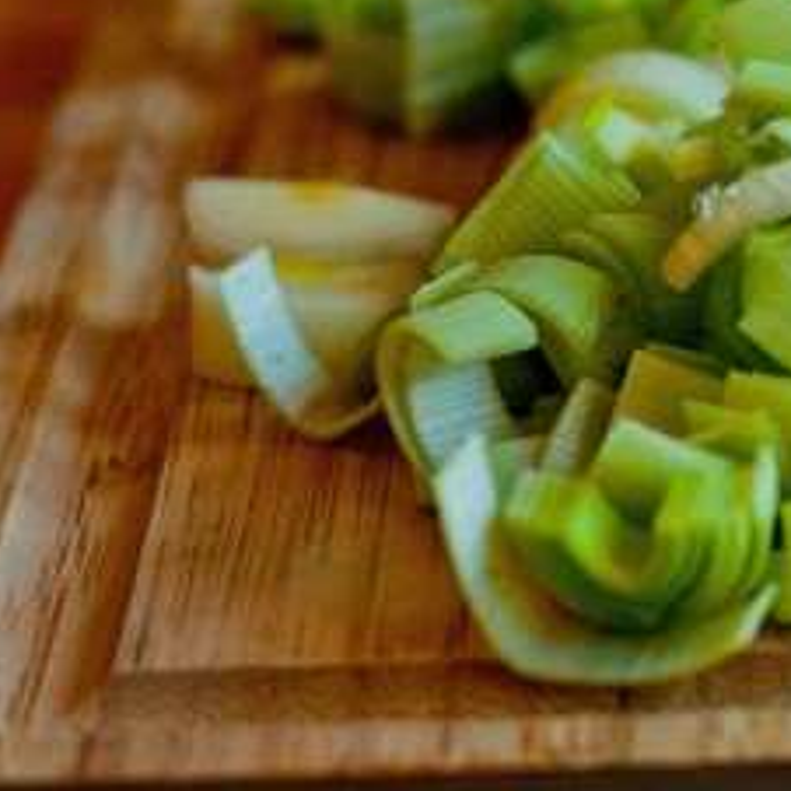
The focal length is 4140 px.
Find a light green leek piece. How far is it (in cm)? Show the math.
Pixel: (547, 621)
Endpoints: (442, 533), (701, 670)
Apparent span = sqrt((701 - 442)**2 + (670 - 533)**2) = 293 px
Physical span ~ 3.4 cm
Distance from the camera = focal length * physical span / apparent span = 4140 * 3.4 / 293 = 48.0 cm
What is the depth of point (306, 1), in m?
0.635
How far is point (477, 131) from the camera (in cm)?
61.0
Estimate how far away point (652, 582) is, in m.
0.479
